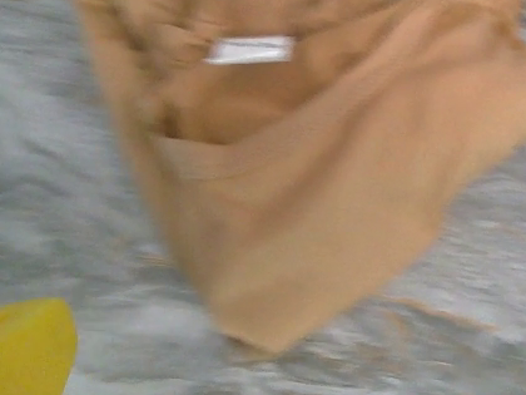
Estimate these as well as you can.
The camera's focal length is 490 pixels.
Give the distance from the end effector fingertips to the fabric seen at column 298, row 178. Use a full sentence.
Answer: The gap between the jaw tips and the fabric is about 8.2 cm.
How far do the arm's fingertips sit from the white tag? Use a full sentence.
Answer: The distance separating the white tag from the fingertips is 11.5 cm.
